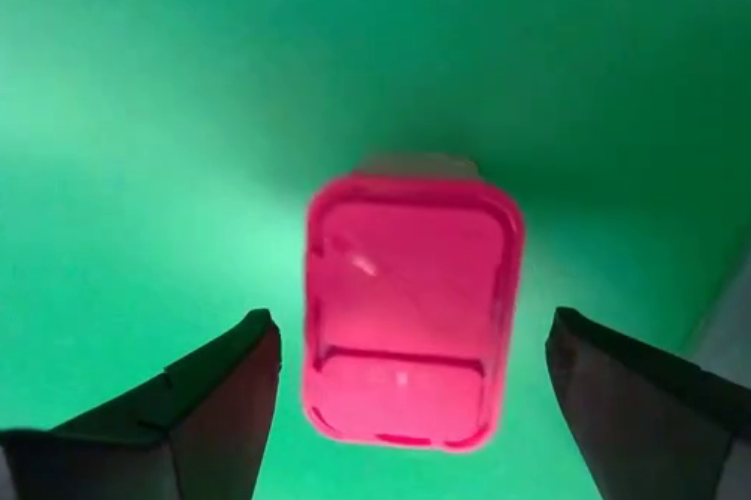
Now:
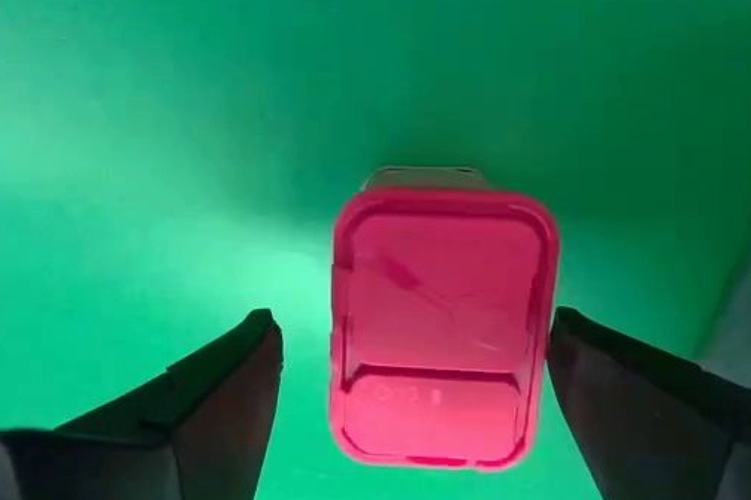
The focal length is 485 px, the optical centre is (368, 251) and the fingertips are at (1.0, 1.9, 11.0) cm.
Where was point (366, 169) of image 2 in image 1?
[364, 148]
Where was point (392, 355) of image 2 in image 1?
[361, 338]
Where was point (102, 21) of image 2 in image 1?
out of view
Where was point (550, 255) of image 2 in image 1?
[514, 246]
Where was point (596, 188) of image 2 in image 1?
[588, 179]
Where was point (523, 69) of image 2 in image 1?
[520, 58]
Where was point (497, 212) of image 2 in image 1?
[464, 203]
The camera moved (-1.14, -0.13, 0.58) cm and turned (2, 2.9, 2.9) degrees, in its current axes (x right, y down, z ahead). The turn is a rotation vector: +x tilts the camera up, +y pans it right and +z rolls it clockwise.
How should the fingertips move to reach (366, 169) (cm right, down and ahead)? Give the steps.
In image 1: (364, 148)
Lens distortion: small
Corrected for the turn = (364, 148) rotated by (-2, -2.9, -2.9) degrees = (335, 166)
Shift in x = 335 - 366 = -31 px
Pixels from centre = 335 - 368 = -33 px
Depth = (focal length * move right - pixels from centre * move ahead) / shift = (485 * (-1.14) - (-33) * 0.58) / (-31) = (-552.9 - (-19.14)) / (-31) = -533.76 / (-31) = 17.2 cm
Right of the camera = (x - centre x) * depth / focal length = (366 - 368) * 17.2 / 485 = -0.1 cm
Down from the camera = (y - centre y) * depth / focal length = (169 - 251) * 17.2 / 485 = -2.9 cm
From the fingertips = (right, down, depth) - fingertips = (-0.1, -2.9, 17.2) - (1.0, 1.9, 11.0) = (-1.1, -4.8, 6.2) cm
Between the fingers? no
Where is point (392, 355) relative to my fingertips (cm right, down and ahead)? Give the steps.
In image 1: (361, 338)
Lens distortion: small
Corrected for the turn = (361, 338) rotated by (-2, -2.9, -2.9) degrees = (341, 357)
Shift in x = 341 - 392 = -51 px
Pixels from centre = 341 - 368 = -27 px
Depth = (focal length * move right - pixels from centre * move ahead) / shift = (485 * (-1.14) - (-27) * 0.58) / (-51) = (-552.9 - (-15.66)) / (-51) = -537.24 / (-51) = 10.5 cm
Right of the camera = (x - centre x) * depth / focal length = (392 - 368) * 10.5 / 485 = 0.5 cm
Down from the camera = (y - centre y) * depth / focal length = (355 - 251) * 10.5 / 485 = 2.3 cm
From the fingertips = (right, down, depth) - fingertips = (0.5, 2.3, 10.5) - (1.0, 1.9, 11.0) = (-0.5, 0.4, -0.5) cm
Between the fingers? yes
